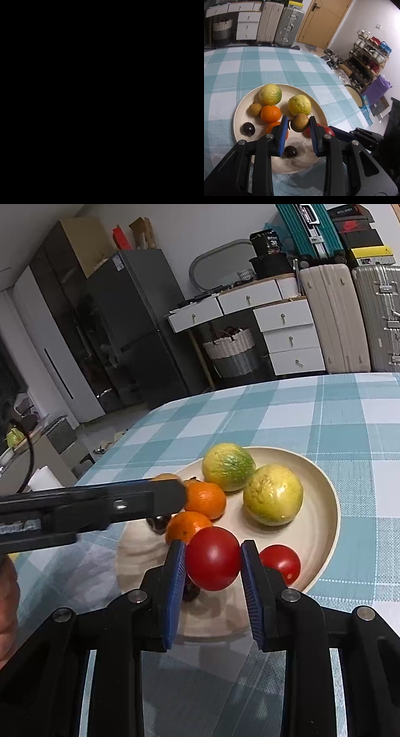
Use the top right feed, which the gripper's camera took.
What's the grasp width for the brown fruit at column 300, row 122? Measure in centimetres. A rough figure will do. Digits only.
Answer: 2
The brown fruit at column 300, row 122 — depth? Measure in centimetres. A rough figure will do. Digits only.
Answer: 11
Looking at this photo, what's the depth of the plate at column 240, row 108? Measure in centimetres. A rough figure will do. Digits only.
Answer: 16
